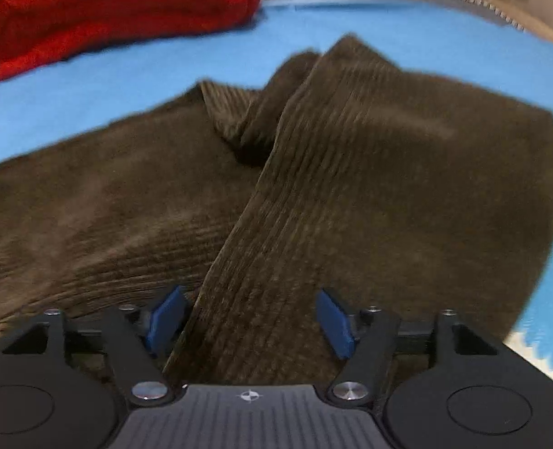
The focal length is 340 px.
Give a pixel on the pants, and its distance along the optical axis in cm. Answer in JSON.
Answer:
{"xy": [118, 202], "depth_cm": 21.0}

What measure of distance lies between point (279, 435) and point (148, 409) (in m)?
0.023

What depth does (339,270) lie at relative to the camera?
14.6 centimetres

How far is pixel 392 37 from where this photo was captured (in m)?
0.477

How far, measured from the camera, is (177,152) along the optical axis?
0.244 metres

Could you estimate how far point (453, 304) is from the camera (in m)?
0.141

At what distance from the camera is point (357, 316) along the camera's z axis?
0.317 feet

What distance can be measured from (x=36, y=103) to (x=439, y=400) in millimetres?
526

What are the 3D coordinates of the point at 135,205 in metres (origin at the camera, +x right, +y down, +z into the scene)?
(-0.091, -0.012, 0.207)

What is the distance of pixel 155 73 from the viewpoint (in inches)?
15.64

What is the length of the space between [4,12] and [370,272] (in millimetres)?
738

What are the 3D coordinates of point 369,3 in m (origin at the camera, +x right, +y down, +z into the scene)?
(0.215, -0.483, 0.619)

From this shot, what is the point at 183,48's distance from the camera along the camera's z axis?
1.476 feet

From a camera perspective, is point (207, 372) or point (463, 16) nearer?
point (207, 372)

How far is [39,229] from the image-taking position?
20.0 cm

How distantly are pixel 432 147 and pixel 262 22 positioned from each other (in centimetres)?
46.7

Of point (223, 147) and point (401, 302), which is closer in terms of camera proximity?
point (401, 302)

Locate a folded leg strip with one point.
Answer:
(299, 189)

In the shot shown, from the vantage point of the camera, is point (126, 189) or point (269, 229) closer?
point (269, 229)
